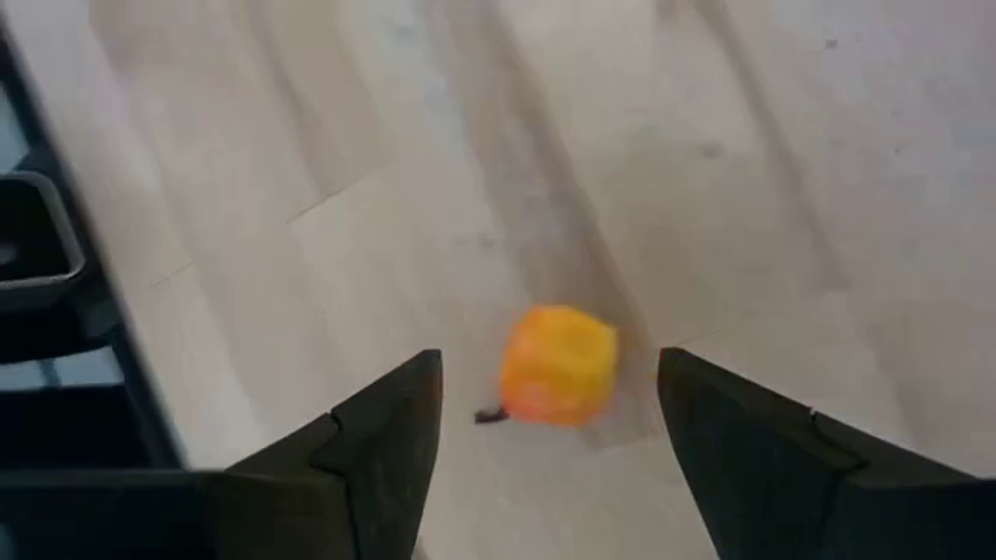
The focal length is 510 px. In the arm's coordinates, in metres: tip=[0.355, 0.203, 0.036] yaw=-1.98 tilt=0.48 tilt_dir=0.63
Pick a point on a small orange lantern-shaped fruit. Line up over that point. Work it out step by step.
Small orange lantern-shaped fruit: pixel (557, 367)
Where the gripper would land: (553, 368)
Error right in the image ≈ 0.001 m
Error up in the image ≈ 0.000 m
Image right, in the arm's axes = (cos(yaw), sin(yaw)) = (cos(-1.98), sin(-1.98)) = (-0.398, -0.917)
Image up, in the arm's axes = (-sin(yaw), cos(yaw)) = (0.917, -0.398)
Move = error right × image right + error up × image up = 0.001 × (-0.398, -0.917) + 0.000 × (0.917, -0.398) = (0.000, -0.001) m
Target = tip + move = (0.355, 0.203) + (0.000, -0.001) = (0.355, 0.202) m
Length of the move = √(0.000² + (-0.001)²) = 0.001 m
Lined up before moving (within 0.02 m)? 0.001 < 0.02, so yes
